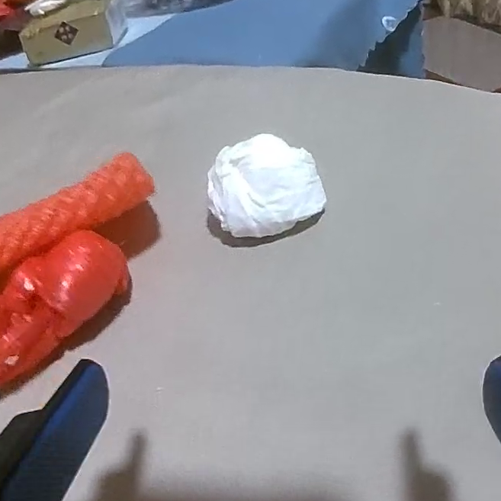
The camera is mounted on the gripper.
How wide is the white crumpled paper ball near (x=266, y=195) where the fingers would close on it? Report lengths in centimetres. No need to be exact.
Somewhere near 6 cm.
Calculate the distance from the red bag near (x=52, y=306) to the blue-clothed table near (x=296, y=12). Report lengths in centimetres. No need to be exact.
It's about 48 cm.
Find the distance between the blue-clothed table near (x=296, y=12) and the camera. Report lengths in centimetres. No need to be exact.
I'd say 54 cm.
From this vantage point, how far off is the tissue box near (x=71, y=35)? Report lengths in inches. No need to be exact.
Around 19 in.
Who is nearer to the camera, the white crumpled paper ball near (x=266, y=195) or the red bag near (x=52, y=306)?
Looks like the red bag.
